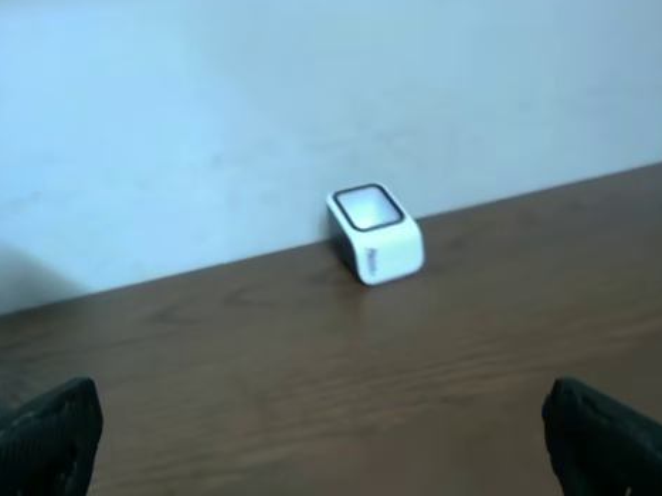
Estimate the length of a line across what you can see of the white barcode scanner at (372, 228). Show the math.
Real span ≈ 13.1 cm
Opposite edges: (359, 187), (390, 280)
Apparent span = √((390 − 359)² + (280 − 187)²) = 98 px
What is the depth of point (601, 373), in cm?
39.9
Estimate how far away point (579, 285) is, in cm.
51.7
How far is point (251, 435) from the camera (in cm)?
38.0
